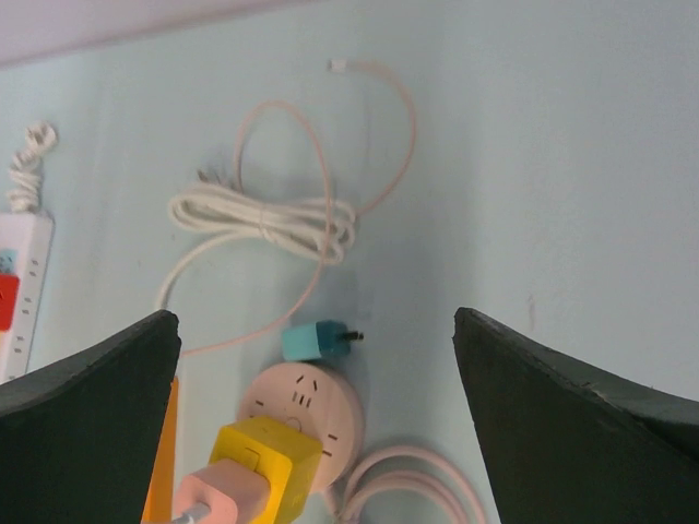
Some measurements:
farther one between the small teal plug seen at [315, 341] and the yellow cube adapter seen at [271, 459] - The small teal plug
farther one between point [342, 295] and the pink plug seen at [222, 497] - Point [342, 295]
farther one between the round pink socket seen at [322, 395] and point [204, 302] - Point [204, 302]
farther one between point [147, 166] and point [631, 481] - Point [147, 166]
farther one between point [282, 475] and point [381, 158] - Point [381, 158]
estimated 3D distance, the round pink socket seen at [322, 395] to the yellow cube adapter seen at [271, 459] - 71 mm
